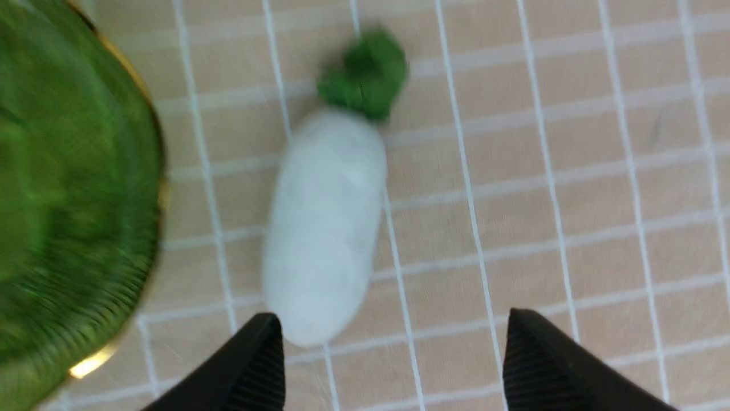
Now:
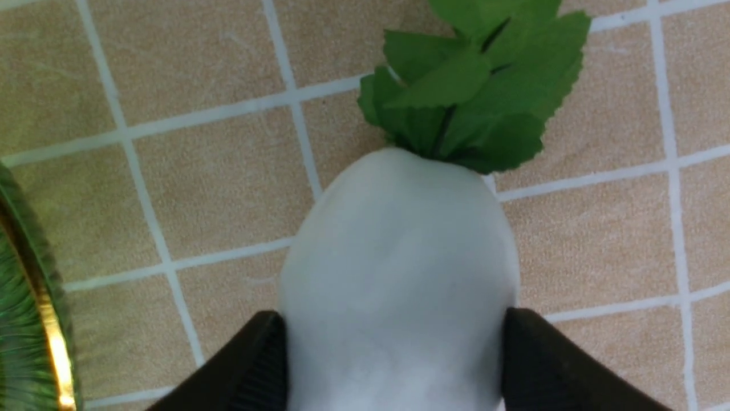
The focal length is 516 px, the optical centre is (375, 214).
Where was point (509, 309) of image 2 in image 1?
on the gripper
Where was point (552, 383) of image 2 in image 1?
on the gripper
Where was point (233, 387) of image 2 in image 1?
on the gripper
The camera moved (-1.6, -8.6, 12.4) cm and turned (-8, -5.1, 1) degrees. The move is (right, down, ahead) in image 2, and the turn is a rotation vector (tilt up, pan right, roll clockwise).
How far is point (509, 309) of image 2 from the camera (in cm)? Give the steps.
In image 1: it moves with the camera, so can't triangulate
Depth ≈ 11.2 cm
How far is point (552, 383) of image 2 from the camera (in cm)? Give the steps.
In image 1: it moves with the camera, so can't triangulate
Depth ≈ 8.8 cm
